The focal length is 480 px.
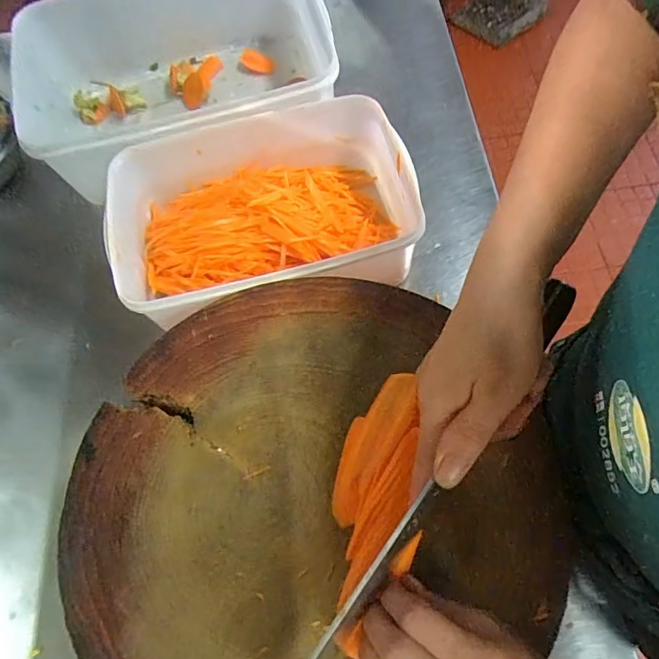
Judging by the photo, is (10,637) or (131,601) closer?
(131,601)

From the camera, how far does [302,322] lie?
0.450 meters

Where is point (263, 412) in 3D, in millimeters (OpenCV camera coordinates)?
(-56, 74, 415)

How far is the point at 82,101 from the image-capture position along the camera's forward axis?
729mm

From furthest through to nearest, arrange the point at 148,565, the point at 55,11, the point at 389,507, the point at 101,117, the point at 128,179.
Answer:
the point at 101,117 → the point at 55,11 → the point at 128,179 → the point at 148,565 → the point at 389,507

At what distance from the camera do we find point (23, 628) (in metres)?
0.445

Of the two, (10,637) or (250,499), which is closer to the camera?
(250,499)

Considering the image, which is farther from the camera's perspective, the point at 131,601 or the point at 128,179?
the point at 128,179

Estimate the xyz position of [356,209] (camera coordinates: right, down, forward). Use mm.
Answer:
(35, -145, 603)

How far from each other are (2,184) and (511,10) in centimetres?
209.0

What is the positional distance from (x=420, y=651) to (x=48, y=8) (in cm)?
82.5

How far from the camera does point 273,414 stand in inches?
16.27

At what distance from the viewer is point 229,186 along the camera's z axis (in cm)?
58.0

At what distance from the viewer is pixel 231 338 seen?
1.481 ft

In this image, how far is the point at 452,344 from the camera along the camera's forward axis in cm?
25.8

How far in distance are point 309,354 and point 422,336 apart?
103 millimetres

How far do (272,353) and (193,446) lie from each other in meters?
0.106

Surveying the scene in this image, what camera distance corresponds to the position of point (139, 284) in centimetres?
52.1

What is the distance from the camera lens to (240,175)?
0.605m

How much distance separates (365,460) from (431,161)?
0.457m

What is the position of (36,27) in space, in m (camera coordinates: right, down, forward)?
(-0.370, -0.380, 0.666)

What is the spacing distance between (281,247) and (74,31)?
1.493 feet

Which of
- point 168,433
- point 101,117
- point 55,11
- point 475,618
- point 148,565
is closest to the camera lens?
point 475,618
